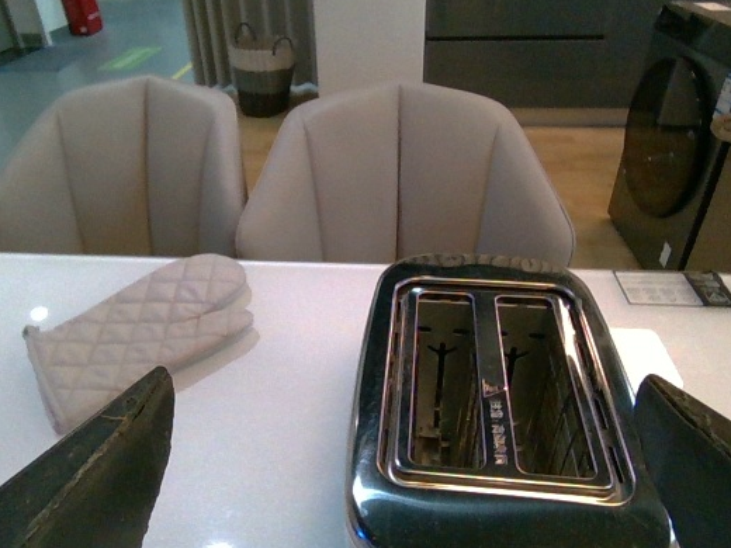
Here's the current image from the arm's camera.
Depth comparison of the point at (593, 432) and the point at (115, 159): the farther is the point at (115, 159).
The point at (290, 252) is at a depth of 0.862 m.
The segment joining the point at (593, 432) and the point at (111, 498) has a length of 0.274 m.
In this image, the depth of the point at (319, 513) is roughly 0.461 m.
